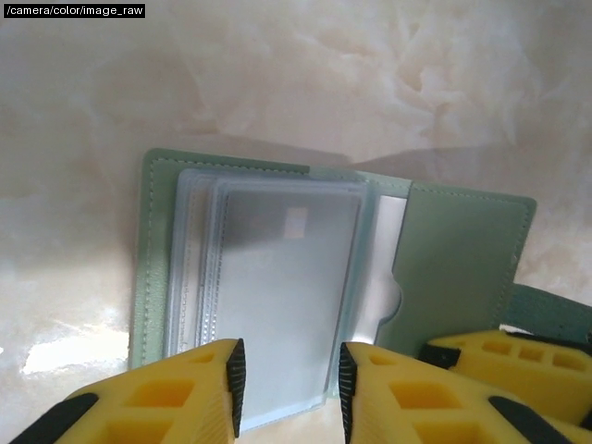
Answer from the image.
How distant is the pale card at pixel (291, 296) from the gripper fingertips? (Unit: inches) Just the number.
1.8

